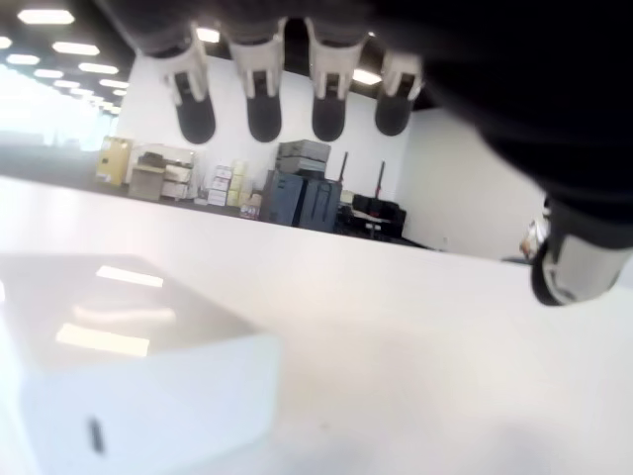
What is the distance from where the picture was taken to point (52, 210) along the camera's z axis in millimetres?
310

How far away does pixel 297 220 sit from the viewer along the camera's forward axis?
4.972 m

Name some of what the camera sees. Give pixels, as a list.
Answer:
- charger [128,365]

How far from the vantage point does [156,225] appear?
13.89 inches
